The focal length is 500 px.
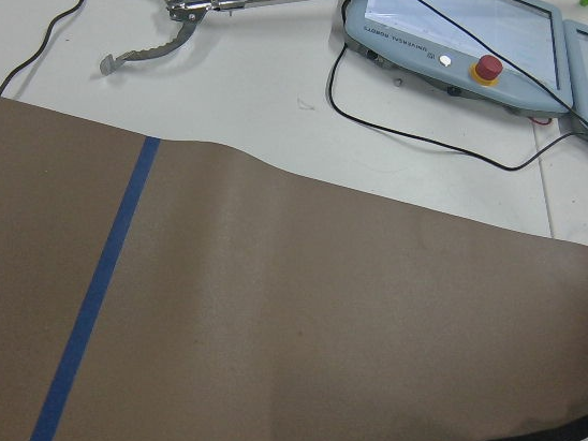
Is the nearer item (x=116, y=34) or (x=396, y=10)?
(x=116, y=34)

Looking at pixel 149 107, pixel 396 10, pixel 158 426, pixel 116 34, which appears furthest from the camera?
pixel 396 10

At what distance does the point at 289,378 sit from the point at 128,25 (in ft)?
1.442

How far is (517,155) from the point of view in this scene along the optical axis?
590mm

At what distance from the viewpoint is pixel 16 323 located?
0.266 meters

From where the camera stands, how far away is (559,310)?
35.8 centimetres

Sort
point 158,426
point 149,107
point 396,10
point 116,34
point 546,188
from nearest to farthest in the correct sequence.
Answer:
1. point 158,426
2. point 149,107
3. point 116,34
4. point 546,188
5. point 396,10

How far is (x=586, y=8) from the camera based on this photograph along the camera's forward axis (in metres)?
0.811

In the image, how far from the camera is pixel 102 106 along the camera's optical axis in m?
0.486

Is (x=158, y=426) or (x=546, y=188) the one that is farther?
(x=546, y=188)

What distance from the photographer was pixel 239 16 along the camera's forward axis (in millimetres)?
597

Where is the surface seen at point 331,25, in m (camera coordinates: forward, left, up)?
(0.629, -0.047, 0.247)

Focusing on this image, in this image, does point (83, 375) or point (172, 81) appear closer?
point (83, 375)

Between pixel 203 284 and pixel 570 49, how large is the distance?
63.5 cm

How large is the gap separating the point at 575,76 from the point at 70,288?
65.4 cm

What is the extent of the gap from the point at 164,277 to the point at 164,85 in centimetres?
28.5

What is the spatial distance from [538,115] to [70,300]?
57.7 cm

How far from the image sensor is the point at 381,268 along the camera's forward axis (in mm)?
339

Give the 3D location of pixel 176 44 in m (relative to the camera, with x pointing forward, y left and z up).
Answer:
(0.531, 0.125, 0.188)

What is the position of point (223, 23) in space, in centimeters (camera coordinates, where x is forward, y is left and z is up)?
(58.6, 8.3, 23.2)

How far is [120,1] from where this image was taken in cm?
56.3

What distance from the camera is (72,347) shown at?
26.7 cm

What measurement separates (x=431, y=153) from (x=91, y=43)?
38.5 cm
